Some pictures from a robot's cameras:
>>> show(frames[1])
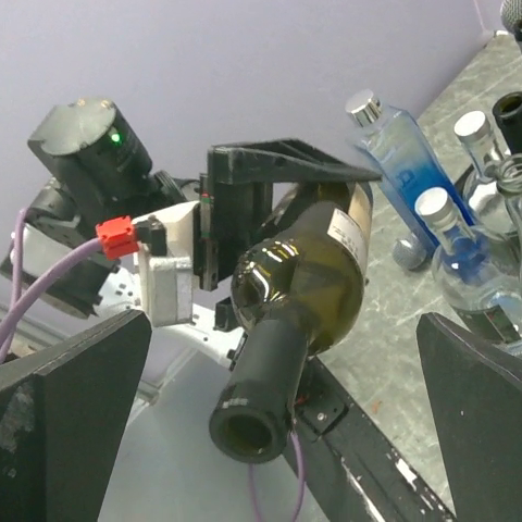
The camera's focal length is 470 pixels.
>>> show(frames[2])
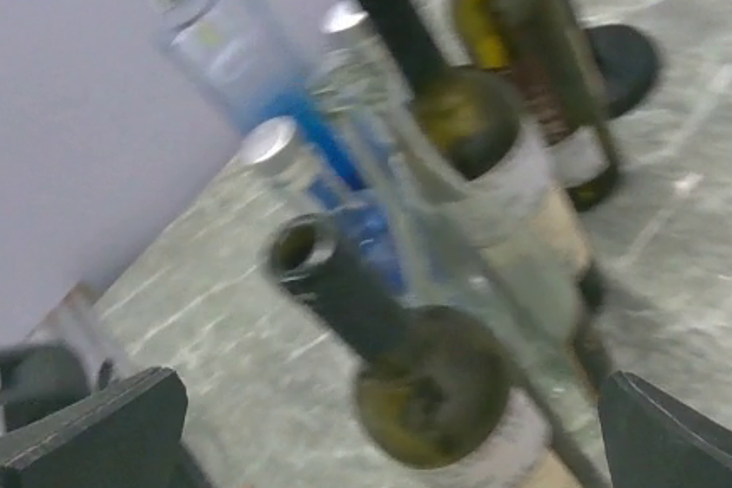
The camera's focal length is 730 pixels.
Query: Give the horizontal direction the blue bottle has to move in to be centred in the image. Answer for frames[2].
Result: Right.
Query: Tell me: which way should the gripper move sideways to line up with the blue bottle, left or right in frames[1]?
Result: Right.
